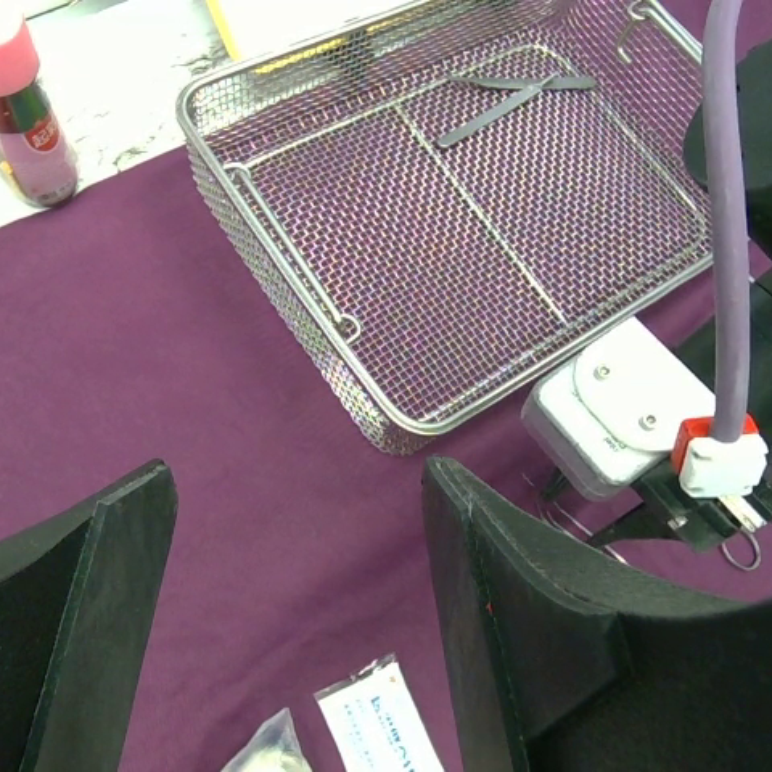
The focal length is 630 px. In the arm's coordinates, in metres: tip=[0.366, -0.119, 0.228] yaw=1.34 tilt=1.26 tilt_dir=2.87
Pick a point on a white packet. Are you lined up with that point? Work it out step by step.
White packet: pixel (370, 711)
Spot straight below the gripper: (259, 574)
Gap right in the picture ≈ 0.060 m
Gap up in the picture ≈ -0.069 m
Picture right, in the arm's axes = (cos(yaw), sin(yaw)) = (cos(1.34), sin(1.34)) = (0.229, 0.973)
Picture up, in the arm's axes = (-sin(yaw), cos(yaw)) = (-0.973, 0.229)
Move = gap right × picture right + gap up × picture up = 0.060 × (0.229, 0.973) + (-0.069) × (-0.973, 0.229) = (0.081, 0.043) m
Goal = tip + move = (0.366, -0.119) + (0.081, 0.043) = (0.447, -0.076) m
Distance to move = √(0.081² + 0.043²) = 0.092 m
Lined up (within 0.02 m)? 0.092 ≥ 0.02, so no
